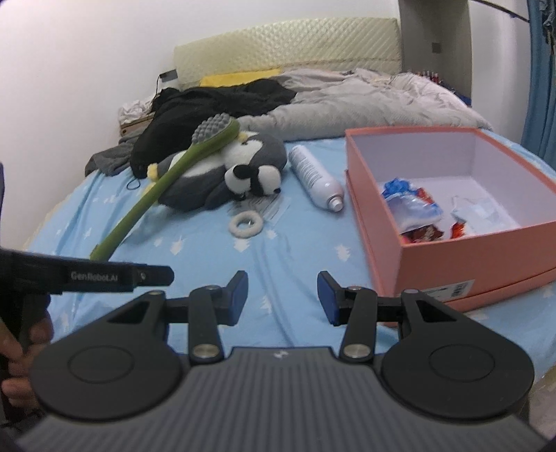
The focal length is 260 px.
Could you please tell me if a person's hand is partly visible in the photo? Yes, at the left edge.
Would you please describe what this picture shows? A black gripper is held out over a bed with a light blue sheet, on which there are a large open box with items inside, a black-and-white plush toy, a long green-handled brush, a white cylindrical object, a small white ring and some rumpled bedding.
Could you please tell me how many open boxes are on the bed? There is one open box on the bed.
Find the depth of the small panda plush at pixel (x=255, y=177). 47.4 centimeters.
